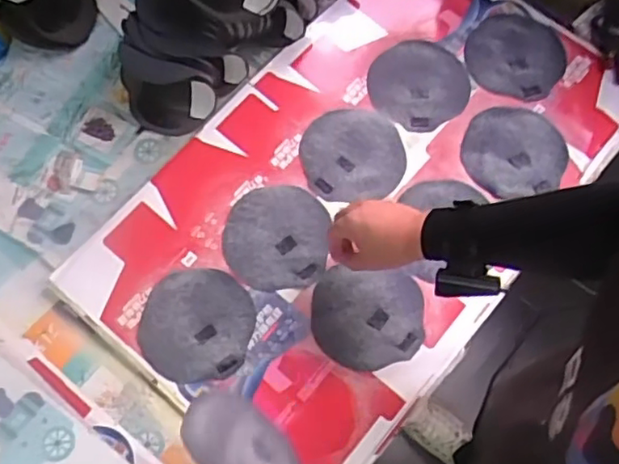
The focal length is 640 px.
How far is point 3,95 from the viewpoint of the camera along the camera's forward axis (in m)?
1.004

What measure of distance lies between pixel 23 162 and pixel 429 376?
2.150ft

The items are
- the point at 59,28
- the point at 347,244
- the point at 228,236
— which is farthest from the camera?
the point at 59,28

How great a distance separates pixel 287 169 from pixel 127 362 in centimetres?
35.0

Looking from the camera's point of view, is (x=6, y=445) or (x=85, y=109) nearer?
(x=6, y=445)

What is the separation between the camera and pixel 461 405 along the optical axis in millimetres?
1594

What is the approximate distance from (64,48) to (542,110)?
77.5cm

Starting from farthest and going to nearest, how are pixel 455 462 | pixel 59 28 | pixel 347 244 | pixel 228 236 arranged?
1. pixel 455 462
2. pixel 59 28
3. pixel 228 236
4. pixel 347 244

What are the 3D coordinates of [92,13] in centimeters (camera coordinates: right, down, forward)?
(-36.4, -36.7, 108.2)

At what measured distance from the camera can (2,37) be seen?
1014mm

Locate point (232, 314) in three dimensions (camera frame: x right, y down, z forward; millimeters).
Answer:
(-104, 111, 868)

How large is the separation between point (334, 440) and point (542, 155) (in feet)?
1.711

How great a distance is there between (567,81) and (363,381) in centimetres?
58.8

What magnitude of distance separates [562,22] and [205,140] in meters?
0.613

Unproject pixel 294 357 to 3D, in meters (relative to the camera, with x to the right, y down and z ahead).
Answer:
(-0.020, 0.164, 0.842)

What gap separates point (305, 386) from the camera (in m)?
0.831

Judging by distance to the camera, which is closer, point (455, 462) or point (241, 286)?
point (241, 286)

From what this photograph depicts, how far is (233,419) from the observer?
2.273 feet

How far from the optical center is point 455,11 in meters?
1.107

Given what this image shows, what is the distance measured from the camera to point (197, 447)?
0.633 metres

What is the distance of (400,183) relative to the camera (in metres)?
0.945

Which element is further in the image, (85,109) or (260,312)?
(85,109)

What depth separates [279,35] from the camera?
1.018m
